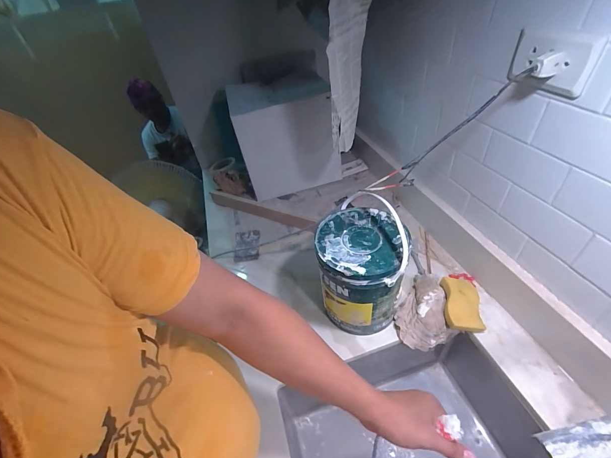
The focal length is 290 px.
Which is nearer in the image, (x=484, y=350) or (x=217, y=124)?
(x=484, y=350)

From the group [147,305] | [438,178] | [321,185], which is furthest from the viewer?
[321,185]

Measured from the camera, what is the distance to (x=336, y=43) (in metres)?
0.526

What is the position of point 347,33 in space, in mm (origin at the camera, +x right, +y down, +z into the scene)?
(80, -369, 548)

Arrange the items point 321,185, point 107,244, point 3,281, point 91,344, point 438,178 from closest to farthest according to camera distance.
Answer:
point 3,281
point 91,344
point 107,244
point 438,178
point 321,185

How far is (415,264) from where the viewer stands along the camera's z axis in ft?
2.396

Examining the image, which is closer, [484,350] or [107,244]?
[107,244]

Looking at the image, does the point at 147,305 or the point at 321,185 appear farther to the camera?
the point at 321,185

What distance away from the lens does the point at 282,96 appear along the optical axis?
91.5 centimetres

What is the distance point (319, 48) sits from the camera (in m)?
0.995

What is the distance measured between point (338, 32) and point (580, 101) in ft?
1.267

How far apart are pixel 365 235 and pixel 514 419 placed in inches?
21.59

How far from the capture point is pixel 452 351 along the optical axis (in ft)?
2.410

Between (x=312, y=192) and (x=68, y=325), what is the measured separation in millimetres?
849

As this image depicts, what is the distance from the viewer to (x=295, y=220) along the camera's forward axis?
877 mm

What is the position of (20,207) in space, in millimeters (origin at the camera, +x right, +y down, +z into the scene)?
(-171, -13, 174)

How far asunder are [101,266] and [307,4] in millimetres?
843

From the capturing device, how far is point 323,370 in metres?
0.368

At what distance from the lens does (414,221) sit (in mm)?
854

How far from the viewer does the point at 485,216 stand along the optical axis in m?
0.620

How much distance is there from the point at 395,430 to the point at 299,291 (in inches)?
15.09

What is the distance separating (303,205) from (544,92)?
2.145ft

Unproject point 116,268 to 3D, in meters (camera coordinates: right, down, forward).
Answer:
(-0.150, 0.031, 0.228)
